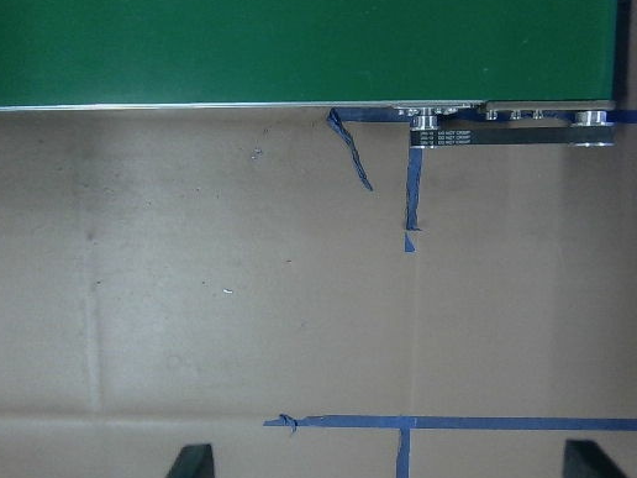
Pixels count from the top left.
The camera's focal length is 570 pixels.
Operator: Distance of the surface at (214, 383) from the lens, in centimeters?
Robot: Roughly 46.1 cm.
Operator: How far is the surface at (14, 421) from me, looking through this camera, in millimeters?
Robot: Roughly 474 mm.
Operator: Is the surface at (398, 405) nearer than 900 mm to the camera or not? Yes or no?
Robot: Yes.
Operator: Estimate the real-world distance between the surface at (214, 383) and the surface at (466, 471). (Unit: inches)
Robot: Roughly 8.5 in.
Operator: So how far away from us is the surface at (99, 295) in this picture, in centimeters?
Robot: Roughly 45.4 cm.
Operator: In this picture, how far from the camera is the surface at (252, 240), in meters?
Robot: Roughly 0.441 m.
